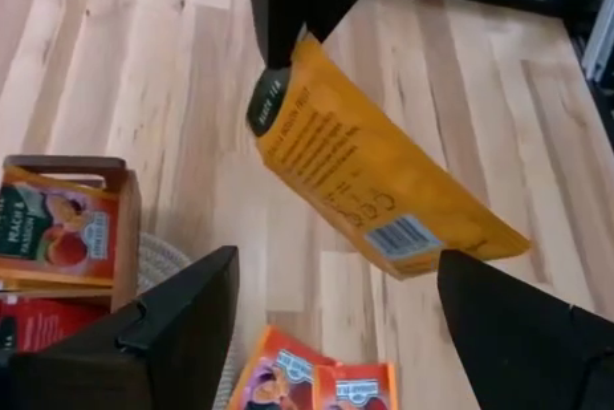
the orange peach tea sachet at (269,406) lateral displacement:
Left: 3.8 cm
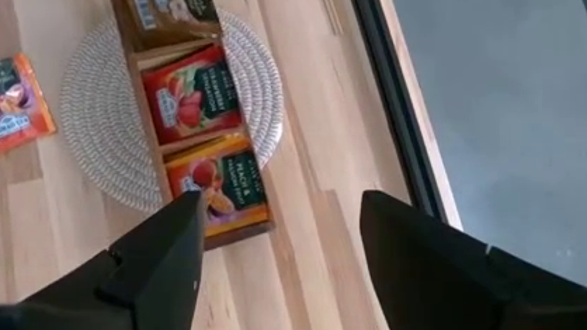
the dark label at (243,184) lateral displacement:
Left: 1.4 cm
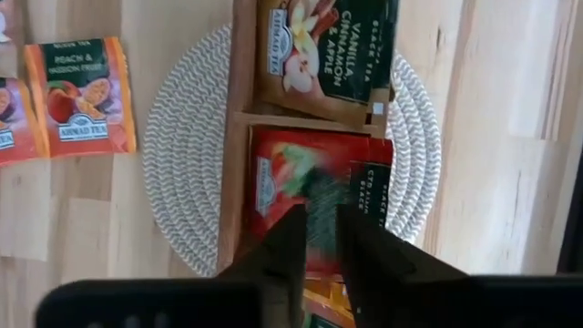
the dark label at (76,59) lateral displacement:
Left: 15.7 cm
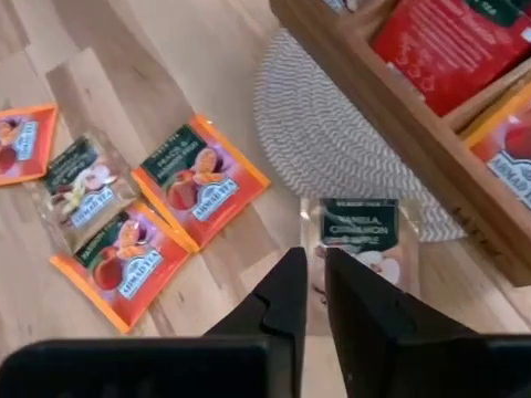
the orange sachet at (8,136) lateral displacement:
Left: 22.3 cm
